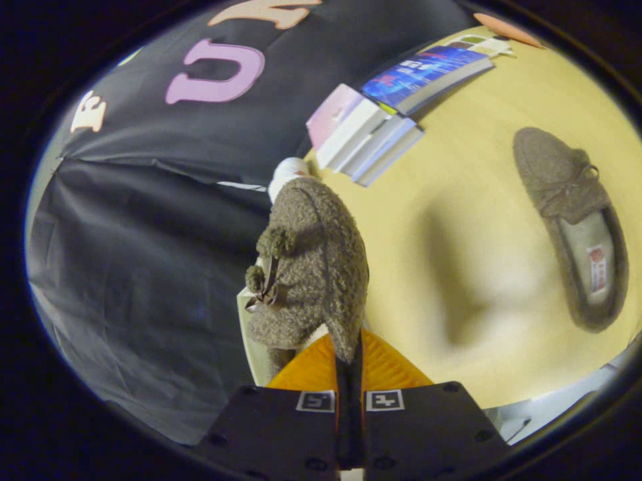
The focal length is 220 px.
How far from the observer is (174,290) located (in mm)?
612

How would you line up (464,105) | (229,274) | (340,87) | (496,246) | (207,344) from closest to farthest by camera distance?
(496,246) → (464,105) → (340,87) → (207,344) → (229,274)

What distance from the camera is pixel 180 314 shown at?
0.59 metres

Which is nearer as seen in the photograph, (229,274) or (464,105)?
(464,105)

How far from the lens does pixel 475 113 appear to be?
0.21 meters

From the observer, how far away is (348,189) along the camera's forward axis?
0.43 meters

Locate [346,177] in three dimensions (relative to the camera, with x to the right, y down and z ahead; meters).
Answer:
(0.050, -0.155, 0.448)

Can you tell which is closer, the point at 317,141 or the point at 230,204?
the point at 317,141

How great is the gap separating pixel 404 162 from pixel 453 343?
31.4cm

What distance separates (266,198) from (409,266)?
2.689ft

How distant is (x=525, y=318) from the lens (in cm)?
13.1

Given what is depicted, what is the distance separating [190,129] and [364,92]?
0.65 m

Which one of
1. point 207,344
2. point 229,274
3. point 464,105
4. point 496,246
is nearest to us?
point 496,246

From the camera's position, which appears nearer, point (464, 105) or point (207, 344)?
point (464, 105)

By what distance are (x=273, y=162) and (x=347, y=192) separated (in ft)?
1.75

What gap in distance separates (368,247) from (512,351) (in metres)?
0.27

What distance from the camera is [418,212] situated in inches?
10.96

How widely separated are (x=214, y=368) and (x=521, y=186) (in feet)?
3.02

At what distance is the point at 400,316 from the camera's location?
10.13 inches

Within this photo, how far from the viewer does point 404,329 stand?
24.6 centimetres

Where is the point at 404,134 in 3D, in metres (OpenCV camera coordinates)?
(0.124, -0.193, 0.288)

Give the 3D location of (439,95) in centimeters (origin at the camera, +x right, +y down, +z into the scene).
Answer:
(17.5, -27.6, 23.9)

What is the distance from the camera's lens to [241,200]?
92.1cm
